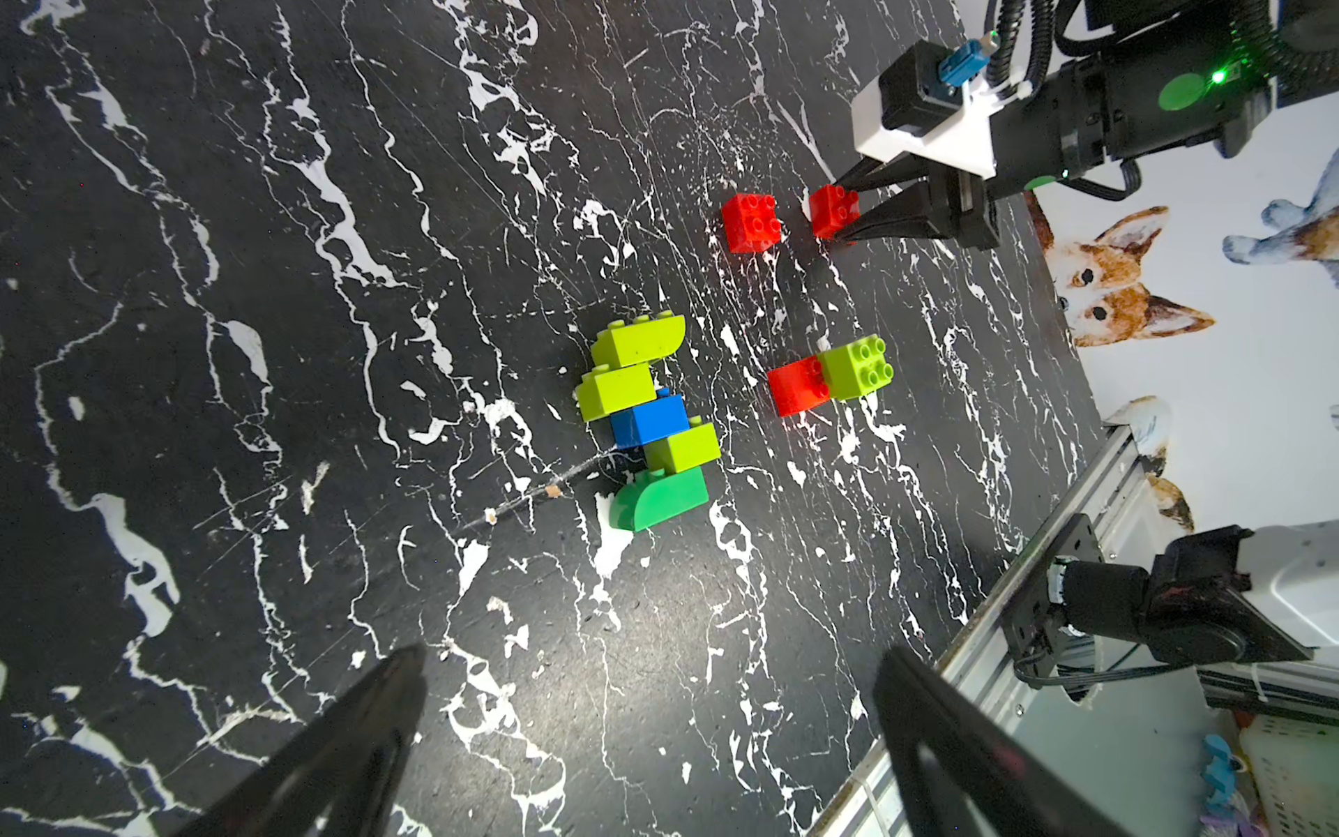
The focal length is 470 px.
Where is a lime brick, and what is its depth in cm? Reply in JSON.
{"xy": [858, 370], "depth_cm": 28.6}
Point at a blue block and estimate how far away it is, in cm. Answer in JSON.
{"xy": [653, 420], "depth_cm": 24.2}
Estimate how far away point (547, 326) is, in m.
0.256
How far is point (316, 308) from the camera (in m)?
0.207
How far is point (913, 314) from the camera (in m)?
0.418
